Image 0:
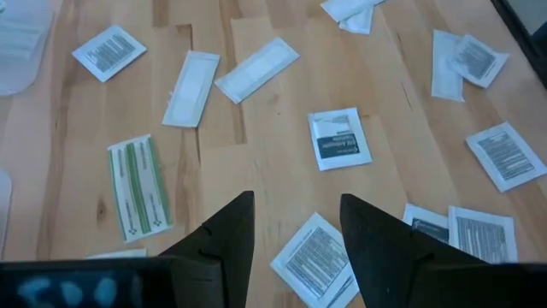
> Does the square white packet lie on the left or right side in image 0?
Right.
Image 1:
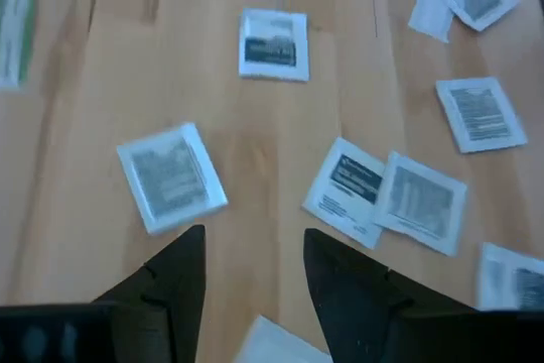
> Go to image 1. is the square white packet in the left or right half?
Left.
